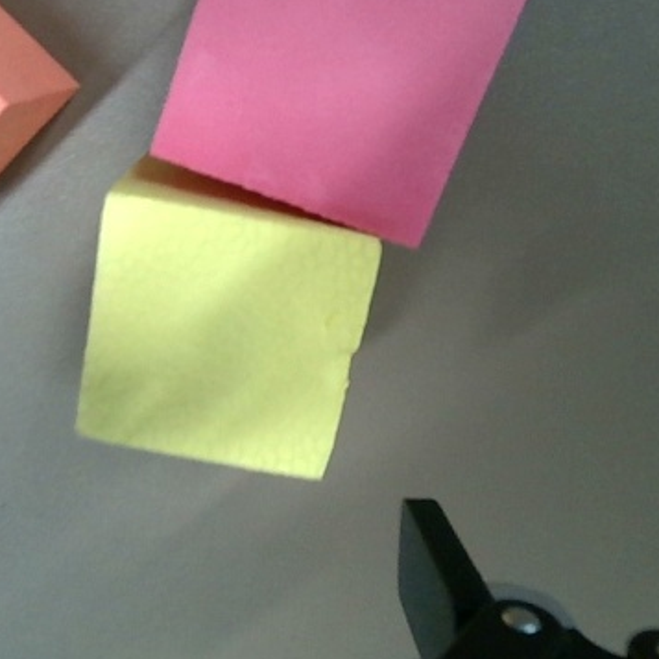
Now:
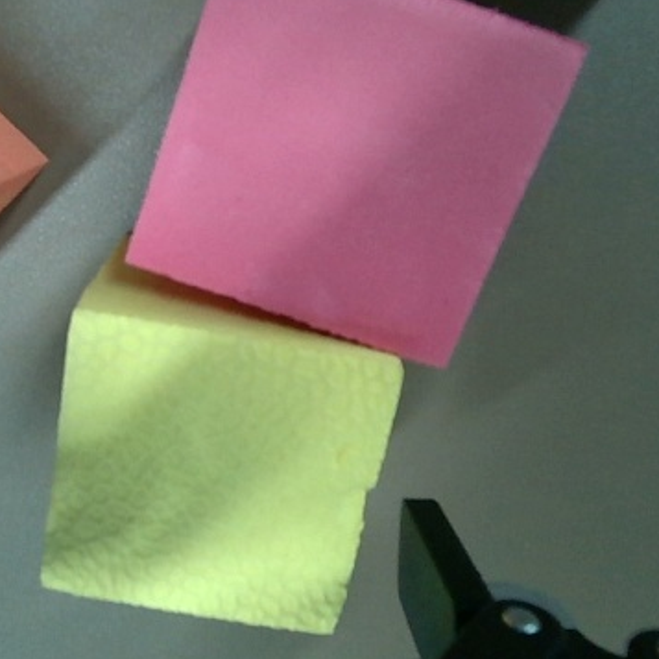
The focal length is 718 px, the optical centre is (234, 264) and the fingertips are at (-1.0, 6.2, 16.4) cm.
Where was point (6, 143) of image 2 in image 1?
[45, 66]
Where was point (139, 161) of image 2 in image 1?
[159, 87]
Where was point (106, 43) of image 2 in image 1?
out of view
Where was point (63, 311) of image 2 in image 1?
[91, 216]
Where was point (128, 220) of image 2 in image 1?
[148, 139]
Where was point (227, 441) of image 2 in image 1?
[234, 307]
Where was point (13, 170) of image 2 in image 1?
[52, 88]
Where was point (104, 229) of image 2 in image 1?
[127, 149]
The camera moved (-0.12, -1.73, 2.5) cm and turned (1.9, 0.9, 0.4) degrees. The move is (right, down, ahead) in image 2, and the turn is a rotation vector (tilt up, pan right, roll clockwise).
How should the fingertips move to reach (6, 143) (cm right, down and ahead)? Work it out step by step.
In image 1: (45, 66)
Lens distortion: small
Corrected for the turn = (45, 66) rotated by (-1.9, -0.9, -0.4) degrees = (33, 92)
Parallax in y = 92 − 143 = -51 px
Pixels from centre = 92 − 264 = -172 px
Depth = (focal length × move down − pixels from centre × move ahead) ÷ parallax = (718 × (-1.73) − (-172) × 2.5) ÷ (-51) = (-1242.14 − (-430)) ÷ (-51) = -812.14 ÷ (-51) = 15.9 cm
Right of the camera = (x − centre x) × depth ÷ focal length = (6 − 234) × 15.9 ÷ 718 = -5.0 cm
Down from the camera = (y − centre y) × depth ÷ focal length = (143 − 264) × 15.9 ÷ 718 = -2.7 cm
From the fingertips = (right, down, depth) − fingertips = (-5.0, -2.7, 15.9) − (-1.0, 6.2, 16.4) = (-4.0, -8.9, -0.5) cm
Is that point where the fingertips would close? no
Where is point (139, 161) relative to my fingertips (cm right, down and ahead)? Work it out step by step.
In image 1: (159, 87)
Lens distortion: small
Corrected for the turn = (159, 87) rotated by (-1.9, -0.9, -0.4) degrees = (147, 112)
Parallax in y = 112 − 161 = -49 px
Pixels from centre = 112 − 264 = -152 px
Depth = (focal length × move down − pixels from centre × move ahead) ÷ parallax = (718 × (-1.73) − (-152) × 2.5) ÷ (-49) = (-1242.14 − (-380)) ÷ (-49) = -862.14 ÷ (-49) = 17.6 cm
Right of the camera = (x − centre x) × depth ÷ focal length = (139 − 234) × 17.6 ÷ 718 = -2.3 cm
Down from the camera = (y − centre y) × depth ÷ focal length = (161 − 264) × 17.6 ÷ 718 = -2.5 cm
From the fingertips = (right, down, depth) − fingertips = (-2.3, -2.5, 17.6) − (-1.0, 6.2, 16.4) = (-1.3, -8.7, 1.2) cm
Is that point where the fingertips would close? no
